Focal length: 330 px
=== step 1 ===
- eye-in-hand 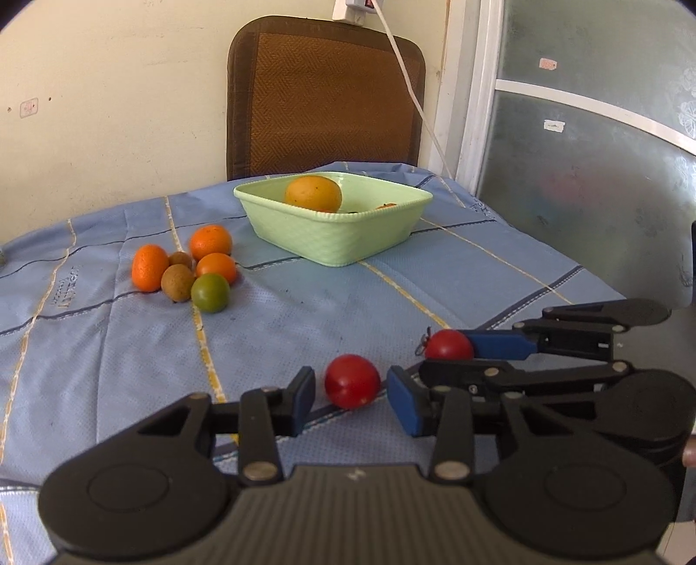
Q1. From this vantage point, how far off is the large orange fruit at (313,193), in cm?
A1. around 32.9 centimeters

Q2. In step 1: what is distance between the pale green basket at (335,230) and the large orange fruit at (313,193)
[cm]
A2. around 9.7 centimeters

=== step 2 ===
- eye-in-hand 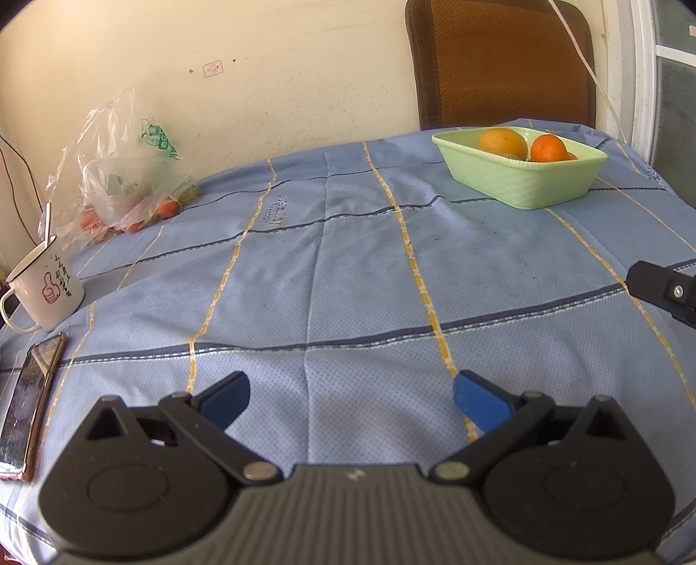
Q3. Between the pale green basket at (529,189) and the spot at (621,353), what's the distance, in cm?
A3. around 17.9 centimeters

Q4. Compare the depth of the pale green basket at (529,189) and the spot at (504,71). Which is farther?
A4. the spot at (504,71)

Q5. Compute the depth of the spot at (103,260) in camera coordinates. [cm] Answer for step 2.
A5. around 36.7 centimeters

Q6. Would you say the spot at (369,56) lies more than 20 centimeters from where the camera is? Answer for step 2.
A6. yes

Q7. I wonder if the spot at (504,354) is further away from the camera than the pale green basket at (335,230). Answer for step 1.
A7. no

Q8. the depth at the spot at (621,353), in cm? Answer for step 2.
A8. around 14.9 centimeters

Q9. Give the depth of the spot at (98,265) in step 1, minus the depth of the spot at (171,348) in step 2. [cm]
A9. 5.2 centimeters

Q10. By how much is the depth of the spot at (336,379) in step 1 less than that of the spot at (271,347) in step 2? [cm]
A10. 5.0 centimeters

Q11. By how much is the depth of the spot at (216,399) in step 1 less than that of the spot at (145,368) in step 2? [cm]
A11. 4.1 centimeters

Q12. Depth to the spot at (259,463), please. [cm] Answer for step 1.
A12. around 6.2 centimeters

